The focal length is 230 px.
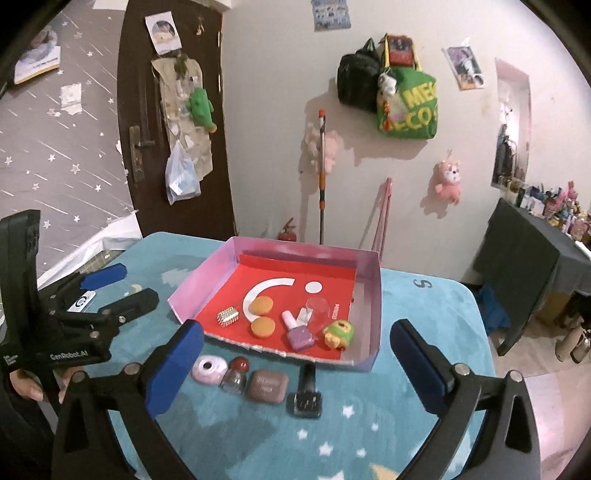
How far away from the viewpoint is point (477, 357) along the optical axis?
255 millimetres

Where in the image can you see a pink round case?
(209, 367)

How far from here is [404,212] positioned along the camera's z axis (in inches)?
49.20

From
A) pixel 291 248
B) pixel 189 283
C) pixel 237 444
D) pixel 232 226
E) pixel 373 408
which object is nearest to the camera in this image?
pixel 237 444

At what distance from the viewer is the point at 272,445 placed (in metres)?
0.20

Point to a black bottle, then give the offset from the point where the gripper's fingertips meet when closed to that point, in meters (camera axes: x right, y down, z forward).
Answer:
(306, 393), offset (0.012, 0.130, 0.110)

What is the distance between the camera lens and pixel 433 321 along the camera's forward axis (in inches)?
13.27

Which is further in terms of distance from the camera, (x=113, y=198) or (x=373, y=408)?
(x=113, y=198)

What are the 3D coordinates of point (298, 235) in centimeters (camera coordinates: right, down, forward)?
(1.9, -14.2, 157.1)

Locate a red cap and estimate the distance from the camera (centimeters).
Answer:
(239,364), 27.3 centimeters

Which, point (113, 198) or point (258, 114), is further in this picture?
point (258, 114)

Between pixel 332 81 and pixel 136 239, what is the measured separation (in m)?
1.26

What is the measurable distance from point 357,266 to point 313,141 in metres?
0.96

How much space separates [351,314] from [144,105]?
3.733ft

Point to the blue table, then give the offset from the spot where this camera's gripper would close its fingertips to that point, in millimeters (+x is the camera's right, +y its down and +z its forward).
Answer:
(369, 435), offset (87, 177, 67)

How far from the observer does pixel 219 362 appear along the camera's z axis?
27.5cm

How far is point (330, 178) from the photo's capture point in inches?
50.79

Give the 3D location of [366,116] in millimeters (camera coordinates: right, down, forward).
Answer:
(385, -764, 1029)

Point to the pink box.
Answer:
(371,295)

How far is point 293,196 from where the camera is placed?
1.43 meters

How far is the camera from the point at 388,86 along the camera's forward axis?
0.74 meters

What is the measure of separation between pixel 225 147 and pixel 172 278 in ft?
3.94

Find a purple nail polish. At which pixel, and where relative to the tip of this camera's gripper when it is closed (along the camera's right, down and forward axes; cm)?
[297, 332], offset (0.1, 7.6, 19.2)
